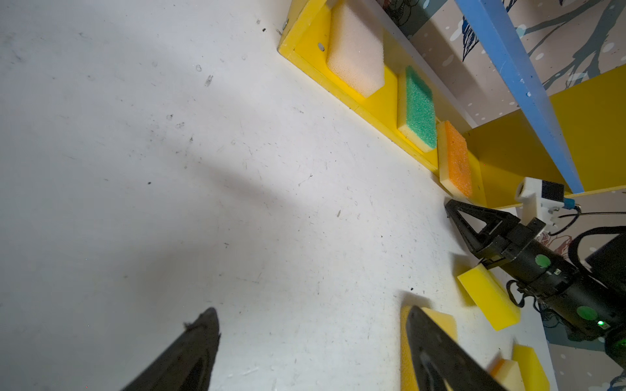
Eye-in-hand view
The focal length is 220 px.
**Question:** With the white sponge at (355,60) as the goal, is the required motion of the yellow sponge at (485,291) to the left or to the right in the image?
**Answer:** Left.

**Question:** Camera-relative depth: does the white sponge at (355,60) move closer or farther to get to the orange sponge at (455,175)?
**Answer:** Farther.

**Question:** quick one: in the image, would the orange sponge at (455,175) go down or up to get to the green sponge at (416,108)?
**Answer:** Up.

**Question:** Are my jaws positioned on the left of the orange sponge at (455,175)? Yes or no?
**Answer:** Yes.

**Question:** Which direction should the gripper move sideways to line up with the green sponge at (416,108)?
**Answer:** Right.

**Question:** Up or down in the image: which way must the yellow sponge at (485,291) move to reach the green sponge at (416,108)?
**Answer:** Up.

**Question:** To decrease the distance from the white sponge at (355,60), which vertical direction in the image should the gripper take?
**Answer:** Up.

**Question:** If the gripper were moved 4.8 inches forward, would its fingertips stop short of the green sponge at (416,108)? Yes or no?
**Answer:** Yes.

